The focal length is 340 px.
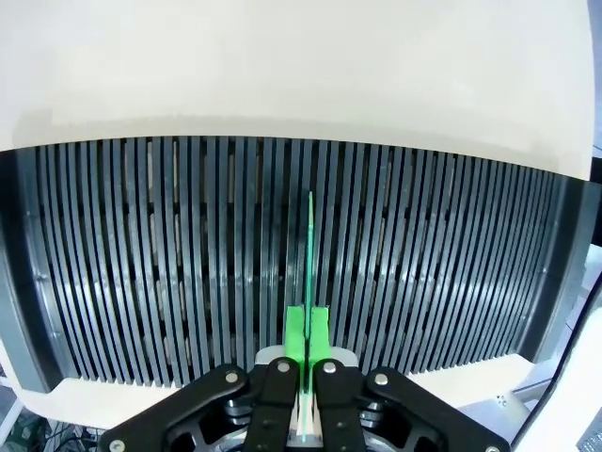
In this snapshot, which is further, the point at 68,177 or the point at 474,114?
the point at 474,114

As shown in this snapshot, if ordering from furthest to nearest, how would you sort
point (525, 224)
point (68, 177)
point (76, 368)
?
1. point (525, 224)
2. point (76, 368)
3. point (68, 177)

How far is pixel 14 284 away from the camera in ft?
0.528

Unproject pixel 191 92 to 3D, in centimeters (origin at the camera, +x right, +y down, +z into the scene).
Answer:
(-6.9, -8.8, 19.0)

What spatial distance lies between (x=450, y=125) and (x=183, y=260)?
206 millimetres

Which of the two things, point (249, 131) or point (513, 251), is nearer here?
point (249, 131)

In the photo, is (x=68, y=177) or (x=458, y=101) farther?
(x=458, y=101)

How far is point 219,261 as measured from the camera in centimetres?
20.2

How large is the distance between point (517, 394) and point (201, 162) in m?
0.765

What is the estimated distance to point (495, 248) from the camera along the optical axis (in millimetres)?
231

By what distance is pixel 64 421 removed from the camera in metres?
0.246

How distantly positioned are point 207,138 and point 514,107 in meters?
0.237

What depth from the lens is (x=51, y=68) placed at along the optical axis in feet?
0.538

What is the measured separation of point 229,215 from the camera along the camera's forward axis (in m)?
0.199

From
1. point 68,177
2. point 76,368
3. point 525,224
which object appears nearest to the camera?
point 68,177

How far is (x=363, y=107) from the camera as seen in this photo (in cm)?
20.9

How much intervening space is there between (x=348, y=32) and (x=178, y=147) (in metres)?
0.131

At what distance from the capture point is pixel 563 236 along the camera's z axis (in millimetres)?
230

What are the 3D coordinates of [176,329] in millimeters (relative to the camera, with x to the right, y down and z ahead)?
(-84, 64, 210)

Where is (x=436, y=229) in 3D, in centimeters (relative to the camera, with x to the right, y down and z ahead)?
(9.4, -0.3, 22.1)

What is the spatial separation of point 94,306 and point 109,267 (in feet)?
0.108

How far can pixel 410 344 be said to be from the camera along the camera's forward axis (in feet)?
0.806

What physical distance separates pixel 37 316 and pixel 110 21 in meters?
0.208
